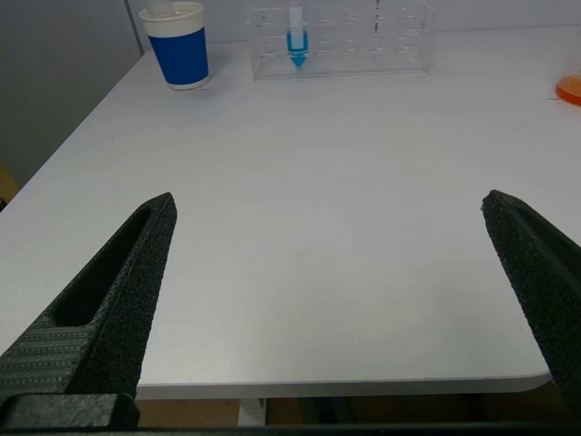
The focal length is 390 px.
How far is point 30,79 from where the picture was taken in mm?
821

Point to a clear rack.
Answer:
(344, 36)

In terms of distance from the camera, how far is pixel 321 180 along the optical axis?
0.35 metres

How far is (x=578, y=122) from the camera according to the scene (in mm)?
395

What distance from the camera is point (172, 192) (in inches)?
13.92

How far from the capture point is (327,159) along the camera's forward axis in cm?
37.6

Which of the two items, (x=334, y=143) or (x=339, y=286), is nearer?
(x=339, y=286)

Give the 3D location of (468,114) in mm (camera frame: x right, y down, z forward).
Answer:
(197, -114, 423)

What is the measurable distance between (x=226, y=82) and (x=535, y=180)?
397mm

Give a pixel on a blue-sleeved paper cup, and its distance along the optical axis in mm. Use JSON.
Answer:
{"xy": [180, 45], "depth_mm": 480}

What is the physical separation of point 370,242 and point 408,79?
1.012 ft

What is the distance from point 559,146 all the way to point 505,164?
0.217 ft

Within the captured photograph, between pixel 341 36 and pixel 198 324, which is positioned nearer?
pixel 198 324

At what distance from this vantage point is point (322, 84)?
50.9 centimetres

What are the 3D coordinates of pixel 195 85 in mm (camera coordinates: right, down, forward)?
(-126, -177, 524)

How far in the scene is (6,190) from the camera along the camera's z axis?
1.75 metres

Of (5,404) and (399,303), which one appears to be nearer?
(5,404)

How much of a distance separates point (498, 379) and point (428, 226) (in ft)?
0.40

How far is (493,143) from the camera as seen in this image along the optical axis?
0.38 metres
